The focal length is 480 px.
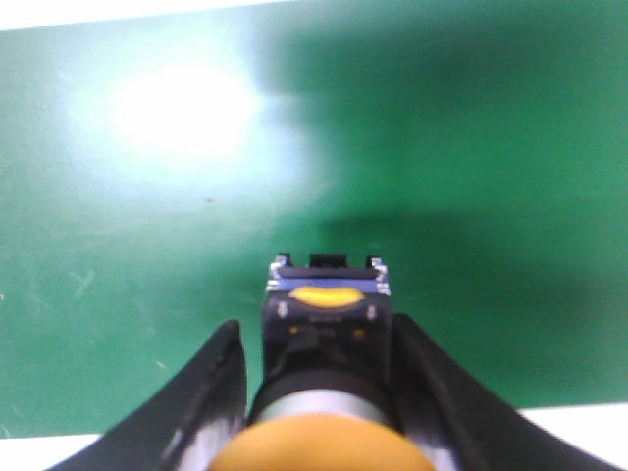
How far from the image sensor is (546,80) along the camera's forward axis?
148 millimetres

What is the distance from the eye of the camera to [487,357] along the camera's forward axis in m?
0.175

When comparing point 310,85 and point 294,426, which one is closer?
point 294,426

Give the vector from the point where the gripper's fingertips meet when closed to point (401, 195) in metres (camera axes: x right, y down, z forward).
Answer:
(0.027, -0.041, 0.042)

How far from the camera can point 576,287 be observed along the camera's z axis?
0.167 meters

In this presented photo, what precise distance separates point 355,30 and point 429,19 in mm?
22

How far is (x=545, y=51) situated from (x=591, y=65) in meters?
0.015

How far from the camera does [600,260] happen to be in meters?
0.164

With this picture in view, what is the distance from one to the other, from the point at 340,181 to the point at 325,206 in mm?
10

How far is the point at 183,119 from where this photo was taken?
153 mm

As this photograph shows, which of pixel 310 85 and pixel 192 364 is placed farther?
pixel 310 85

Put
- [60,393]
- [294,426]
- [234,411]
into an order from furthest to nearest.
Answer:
[60,393], [234,411], [294,426]

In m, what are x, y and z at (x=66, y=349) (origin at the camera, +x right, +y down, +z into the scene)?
(-0.089, 0.046, 0.177)

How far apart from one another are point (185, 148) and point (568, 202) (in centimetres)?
12.5

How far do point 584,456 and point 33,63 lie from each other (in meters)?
0.168

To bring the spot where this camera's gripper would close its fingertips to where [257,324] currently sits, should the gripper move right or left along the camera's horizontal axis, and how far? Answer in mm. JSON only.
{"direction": "left", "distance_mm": 22}

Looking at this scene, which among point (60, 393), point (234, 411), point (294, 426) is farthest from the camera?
point (60, 393)

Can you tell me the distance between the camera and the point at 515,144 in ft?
0.504

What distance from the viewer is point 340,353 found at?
0.330 feet

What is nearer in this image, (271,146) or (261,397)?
(261,397)

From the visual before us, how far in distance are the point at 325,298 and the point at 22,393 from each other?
14.5 centimetres

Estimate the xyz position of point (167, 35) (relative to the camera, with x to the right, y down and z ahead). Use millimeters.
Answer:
(-43, -57, 146)

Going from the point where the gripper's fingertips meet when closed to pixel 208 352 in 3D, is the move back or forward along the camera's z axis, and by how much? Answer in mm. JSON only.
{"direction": "back", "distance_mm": 21}

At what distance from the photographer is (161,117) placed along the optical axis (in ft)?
0.504

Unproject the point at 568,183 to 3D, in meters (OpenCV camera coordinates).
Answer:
(0.083, -0.013, 0.157)

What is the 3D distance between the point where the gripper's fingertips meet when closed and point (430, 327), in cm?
6.8

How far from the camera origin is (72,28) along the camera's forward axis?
14.6 cm
